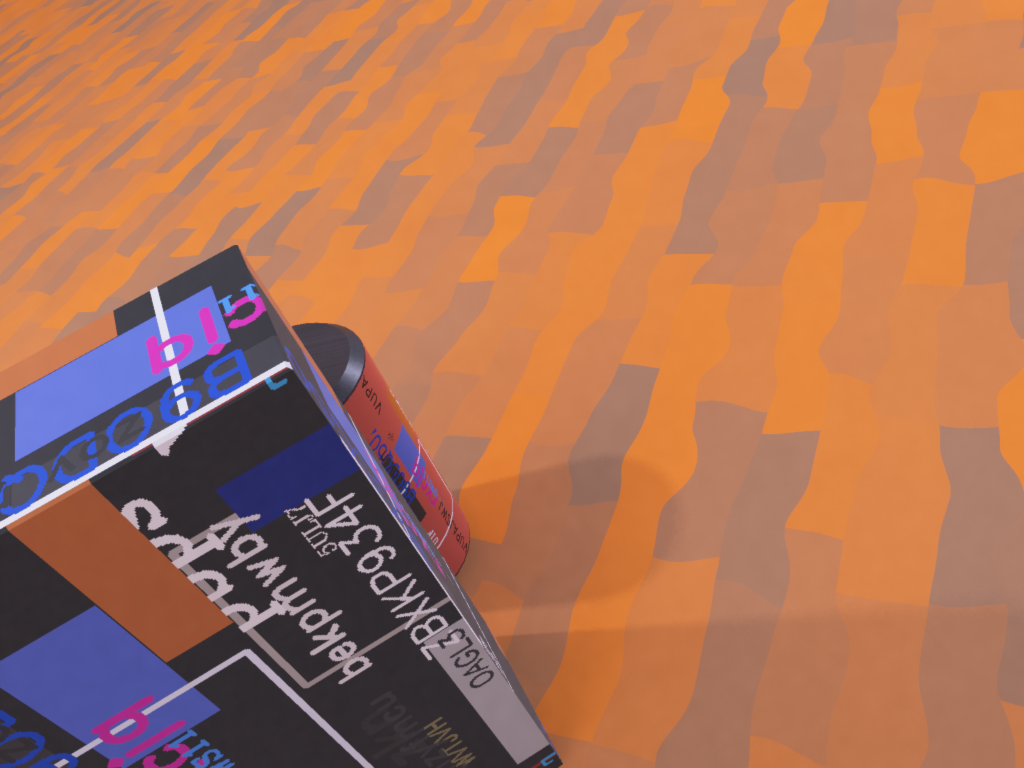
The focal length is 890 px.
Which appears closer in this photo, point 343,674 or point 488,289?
point 343,674

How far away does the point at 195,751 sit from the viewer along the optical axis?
23.5cm

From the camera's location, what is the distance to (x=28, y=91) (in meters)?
1.17

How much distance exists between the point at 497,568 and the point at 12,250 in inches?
25.73

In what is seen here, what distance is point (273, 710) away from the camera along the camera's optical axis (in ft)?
0.79

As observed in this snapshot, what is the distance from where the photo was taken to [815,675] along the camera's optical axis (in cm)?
31.5

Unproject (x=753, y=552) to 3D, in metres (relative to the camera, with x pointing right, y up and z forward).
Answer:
(0.097, -0.068, 0.356)

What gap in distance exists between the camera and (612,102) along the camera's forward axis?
2.134 feet

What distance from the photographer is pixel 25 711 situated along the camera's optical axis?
0.668 ft

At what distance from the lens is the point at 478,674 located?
26.9 cm

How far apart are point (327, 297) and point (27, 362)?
372 millimetres

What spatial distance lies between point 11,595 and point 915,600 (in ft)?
0.94

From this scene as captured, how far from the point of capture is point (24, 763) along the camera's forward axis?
0.21 meters

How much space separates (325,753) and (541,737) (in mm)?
80

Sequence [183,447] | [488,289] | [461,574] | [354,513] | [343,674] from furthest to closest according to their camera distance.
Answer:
[488,289]
[461,574]
[343,674]
[354,513]
[183,447]

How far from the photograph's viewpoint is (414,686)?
0.851ft

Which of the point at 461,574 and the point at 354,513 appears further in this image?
the point at 461,574

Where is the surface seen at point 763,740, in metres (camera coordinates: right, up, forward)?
(0.086, -0.122, 0.305)

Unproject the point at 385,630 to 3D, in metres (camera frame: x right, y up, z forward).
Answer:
(-0.034, -0.067, 0.241)

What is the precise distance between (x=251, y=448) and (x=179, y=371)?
2.5 centimetres

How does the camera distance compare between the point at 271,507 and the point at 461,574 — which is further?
the point at 461,574

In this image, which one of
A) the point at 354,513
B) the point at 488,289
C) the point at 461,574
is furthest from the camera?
the point at 488,289

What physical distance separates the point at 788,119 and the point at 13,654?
518mm
